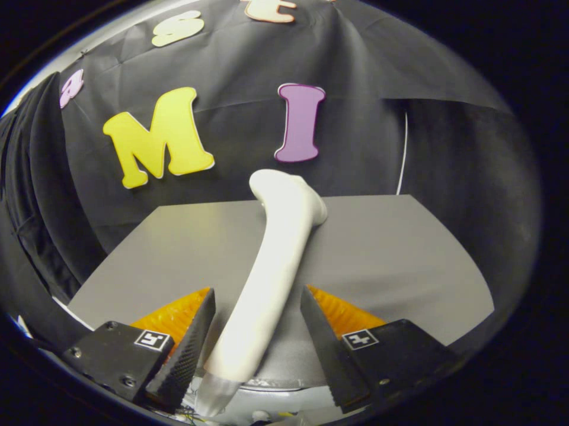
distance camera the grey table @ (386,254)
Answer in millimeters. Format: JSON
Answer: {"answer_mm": 176}
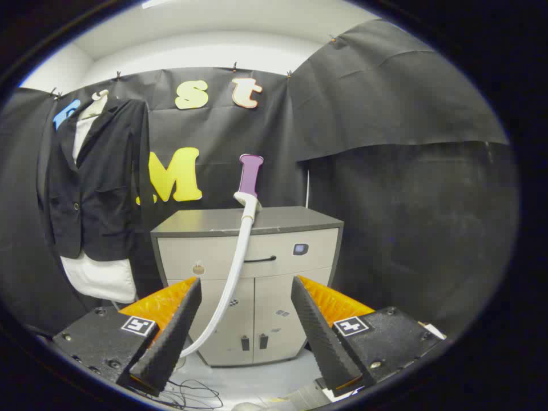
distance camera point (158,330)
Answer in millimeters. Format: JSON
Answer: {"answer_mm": 57}
